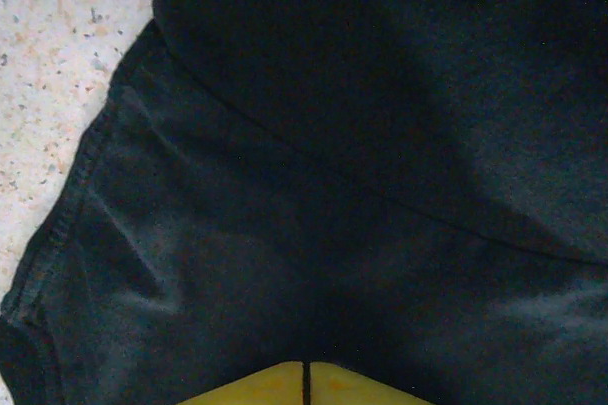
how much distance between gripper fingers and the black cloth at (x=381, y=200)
Estimated at 5.5 centimeters.
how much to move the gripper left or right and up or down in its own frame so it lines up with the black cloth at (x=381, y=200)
Move the gripper 2.2 centimeters right and 3.1 centimeters up.
